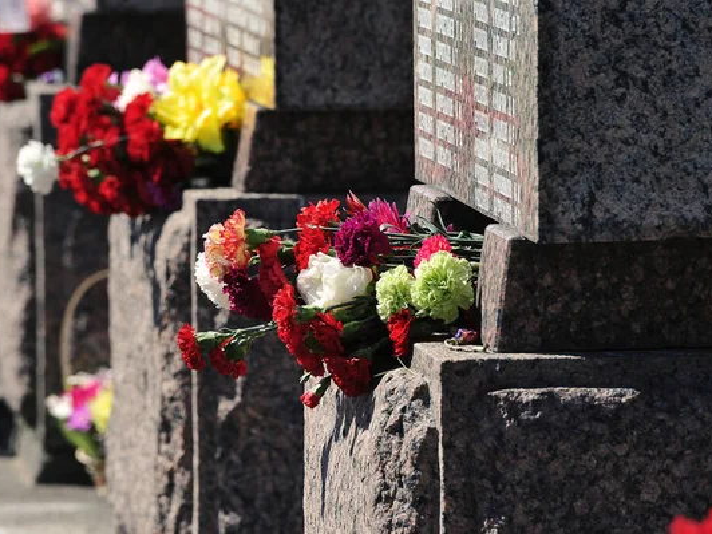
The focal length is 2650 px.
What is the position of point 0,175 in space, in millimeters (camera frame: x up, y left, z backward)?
(406, 1583, -11833)

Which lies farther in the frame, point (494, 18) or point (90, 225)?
point (90, 225)

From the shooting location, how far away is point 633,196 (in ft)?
13.1

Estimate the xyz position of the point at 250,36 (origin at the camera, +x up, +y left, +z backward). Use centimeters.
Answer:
(60, 28, -696)

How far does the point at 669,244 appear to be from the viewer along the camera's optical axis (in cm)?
416

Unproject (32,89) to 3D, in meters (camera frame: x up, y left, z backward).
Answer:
(0.72, 1.30, -10.69)

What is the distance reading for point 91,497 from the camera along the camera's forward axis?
10.3 m

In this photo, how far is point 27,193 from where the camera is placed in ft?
35.7

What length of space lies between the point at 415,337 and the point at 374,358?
101 millimetres

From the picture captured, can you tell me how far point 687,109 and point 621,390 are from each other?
0.44 m

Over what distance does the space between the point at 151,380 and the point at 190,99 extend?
2.56 ft

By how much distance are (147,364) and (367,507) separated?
3.12 meters

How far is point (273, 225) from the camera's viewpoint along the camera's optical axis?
661 centimetres

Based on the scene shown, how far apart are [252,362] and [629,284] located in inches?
99.2

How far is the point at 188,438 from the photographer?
6965mm

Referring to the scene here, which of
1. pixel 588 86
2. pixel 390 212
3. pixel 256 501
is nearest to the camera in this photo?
pixel 588 86

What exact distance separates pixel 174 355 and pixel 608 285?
2945 mm

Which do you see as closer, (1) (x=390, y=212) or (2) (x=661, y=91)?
(2) (x=661, y=91)

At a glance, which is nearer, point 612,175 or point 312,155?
point 612,175

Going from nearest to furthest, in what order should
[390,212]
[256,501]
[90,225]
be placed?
[390,212] < [256,501] < [90,225]

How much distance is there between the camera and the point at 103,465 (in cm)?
1015

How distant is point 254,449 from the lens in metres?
6.68

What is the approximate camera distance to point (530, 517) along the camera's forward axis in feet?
13.1
